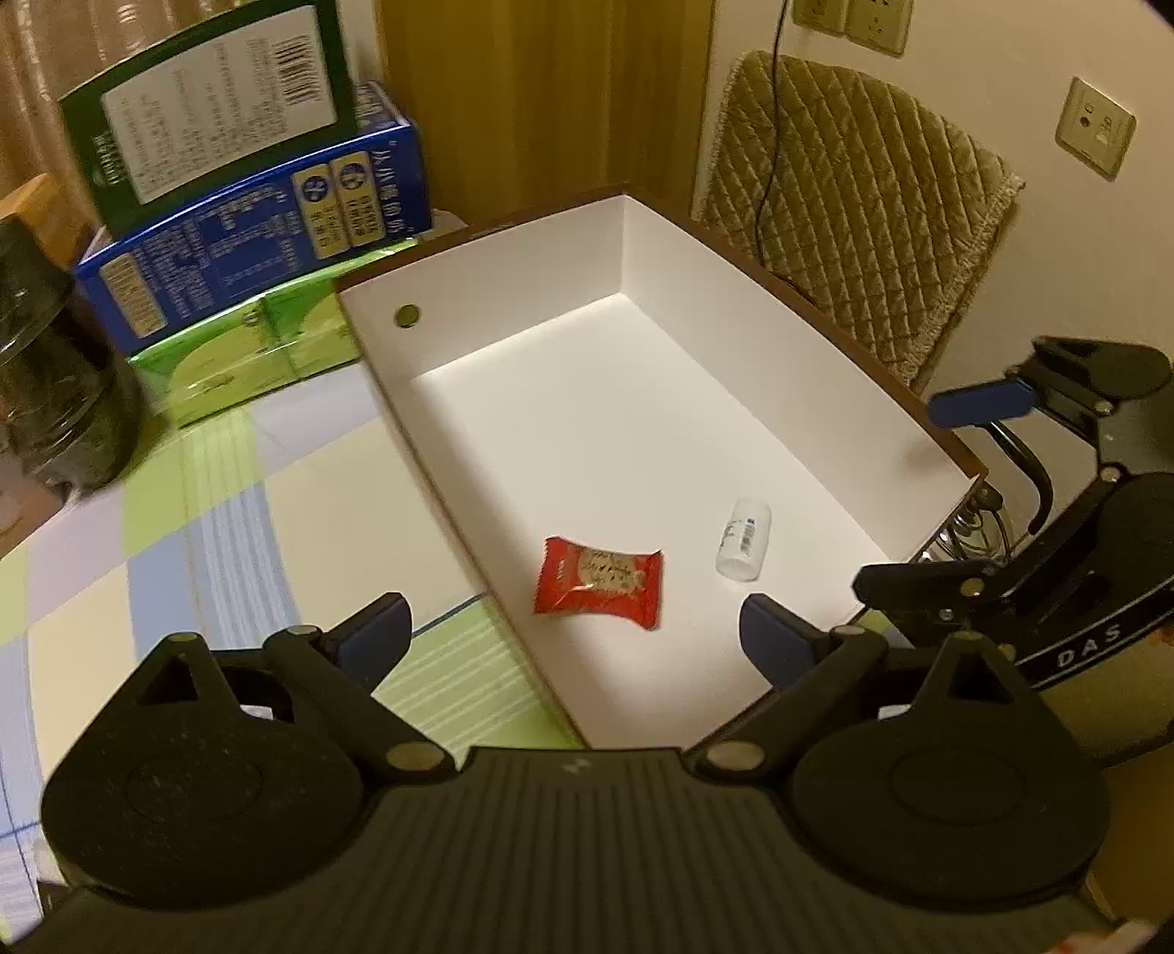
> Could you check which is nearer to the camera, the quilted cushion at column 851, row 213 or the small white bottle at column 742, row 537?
small white bottle
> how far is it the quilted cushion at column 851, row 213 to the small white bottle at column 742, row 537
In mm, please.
519
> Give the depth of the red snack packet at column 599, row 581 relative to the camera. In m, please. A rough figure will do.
0.30
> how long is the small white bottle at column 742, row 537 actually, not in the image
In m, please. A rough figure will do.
0.05
